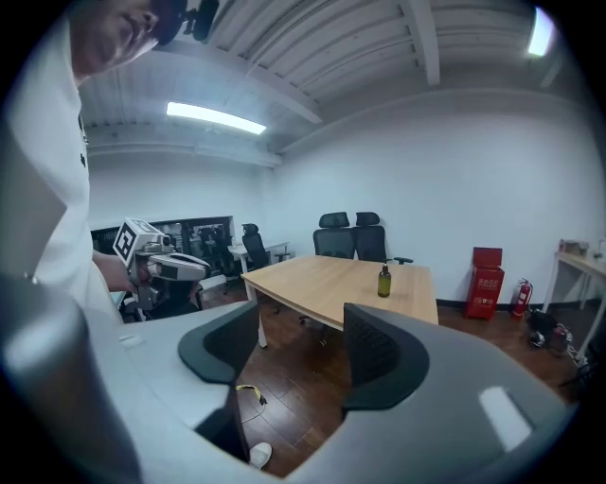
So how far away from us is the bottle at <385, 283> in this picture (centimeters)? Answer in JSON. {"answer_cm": 52.2}
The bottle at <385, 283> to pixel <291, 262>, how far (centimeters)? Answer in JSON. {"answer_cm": 77.6}
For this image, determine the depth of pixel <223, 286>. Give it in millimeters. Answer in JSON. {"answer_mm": 2043}
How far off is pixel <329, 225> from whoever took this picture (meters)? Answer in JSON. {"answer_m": 1.342}
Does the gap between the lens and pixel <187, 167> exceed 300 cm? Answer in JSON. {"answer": false}
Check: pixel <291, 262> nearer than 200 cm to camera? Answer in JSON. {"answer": true}
